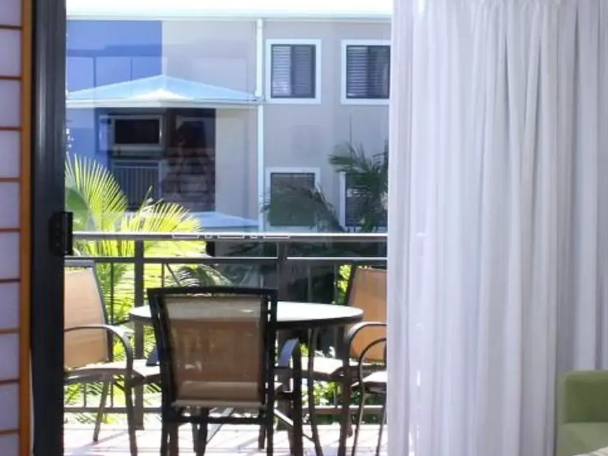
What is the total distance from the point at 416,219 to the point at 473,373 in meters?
0.63

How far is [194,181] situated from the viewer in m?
7.35

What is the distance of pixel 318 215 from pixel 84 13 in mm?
1370

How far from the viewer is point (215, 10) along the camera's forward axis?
7.29 metres

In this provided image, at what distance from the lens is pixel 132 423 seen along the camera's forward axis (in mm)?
6789

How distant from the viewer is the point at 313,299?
24.1ft

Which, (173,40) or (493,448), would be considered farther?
(173,40)

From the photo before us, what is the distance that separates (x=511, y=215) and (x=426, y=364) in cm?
65

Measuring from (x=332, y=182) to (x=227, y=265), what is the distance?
61cm

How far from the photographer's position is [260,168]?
24.2 feet

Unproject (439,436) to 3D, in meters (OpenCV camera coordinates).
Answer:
(0.52, 0.80, 6.15)

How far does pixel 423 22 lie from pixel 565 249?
102 centimetres

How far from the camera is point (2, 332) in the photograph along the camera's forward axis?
6144 millimetres

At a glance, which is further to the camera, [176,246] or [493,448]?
[176,246]

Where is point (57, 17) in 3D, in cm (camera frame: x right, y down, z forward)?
(-93, -79, 624)

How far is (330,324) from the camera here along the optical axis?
20.6 feet

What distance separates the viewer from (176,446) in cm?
620

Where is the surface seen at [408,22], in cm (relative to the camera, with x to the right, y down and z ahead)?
(40, -78, 614)

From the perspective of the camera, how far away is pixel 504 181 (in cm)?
614

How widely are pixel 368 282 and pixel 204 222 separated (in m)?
0.84
